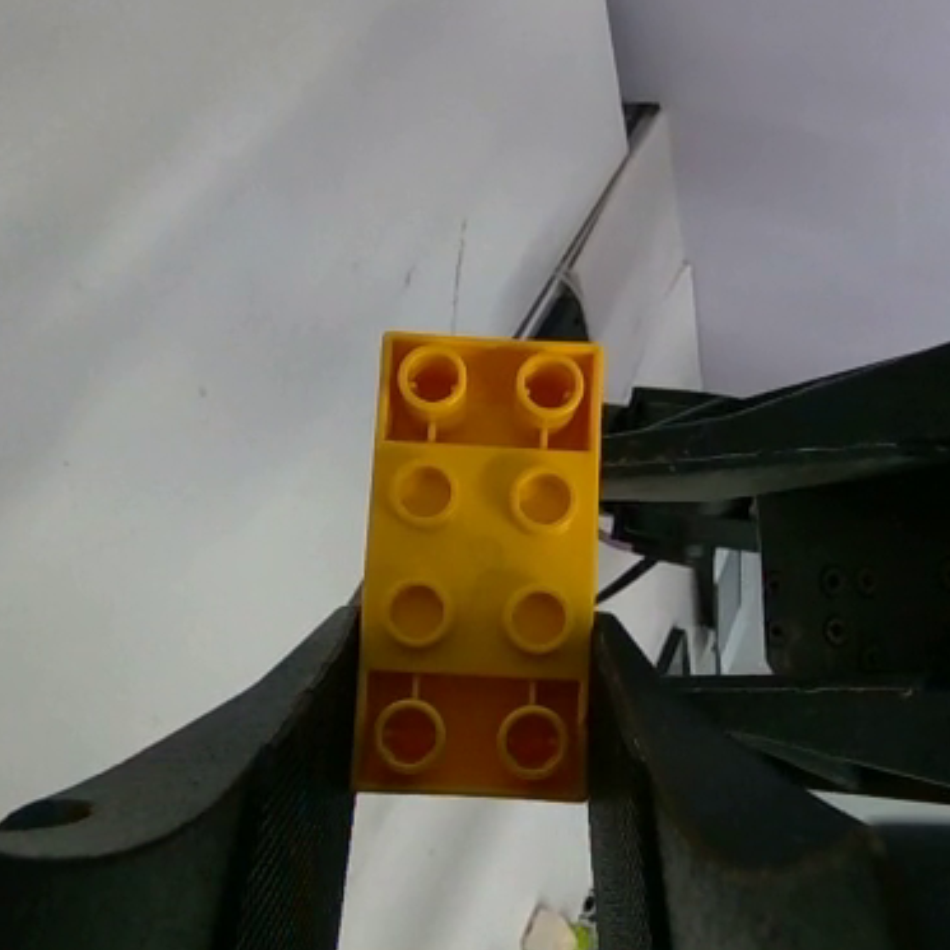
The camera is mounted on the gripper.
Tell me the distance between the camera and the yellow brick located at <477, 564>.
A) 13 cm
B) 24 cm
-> A)
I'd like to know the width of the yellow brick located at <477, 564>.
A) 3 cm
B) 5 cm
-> A)
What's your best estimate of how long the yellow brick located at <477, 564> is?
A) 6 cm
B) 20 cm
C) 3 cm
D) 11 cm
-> A)
